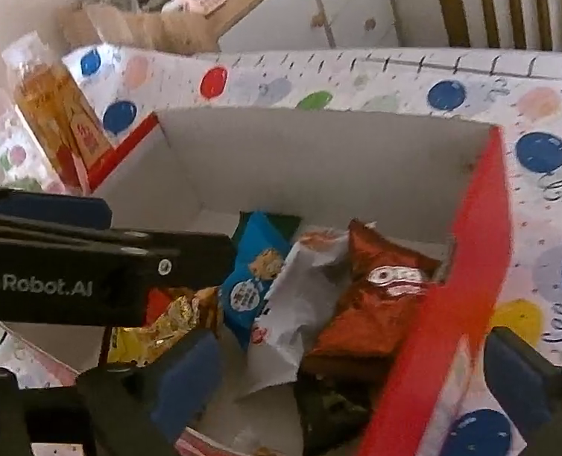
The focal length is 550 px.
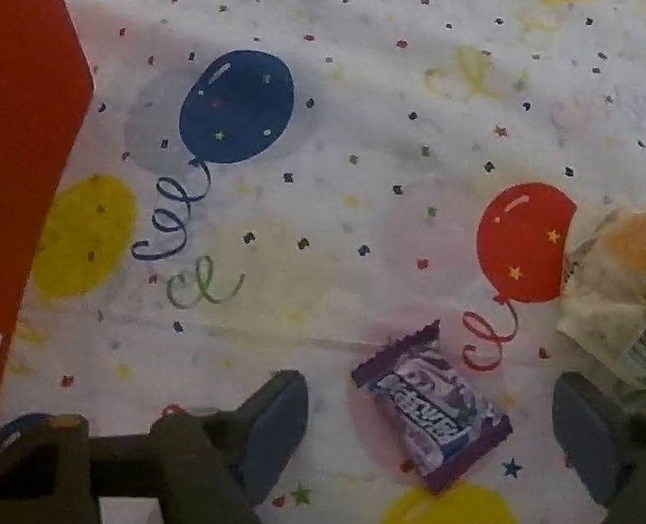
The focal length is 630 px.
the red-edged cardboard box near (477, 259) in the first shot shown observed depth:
274 mm
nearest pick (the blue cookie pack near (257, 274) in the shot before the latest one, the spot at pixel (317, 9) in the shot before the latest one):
the blue cookie pack near (257, 274) in the shot before the latest one
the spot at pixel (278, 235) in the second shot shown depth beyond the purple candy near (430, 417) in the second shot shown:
32 mm
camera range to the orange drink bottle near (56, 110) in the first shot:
515 mm
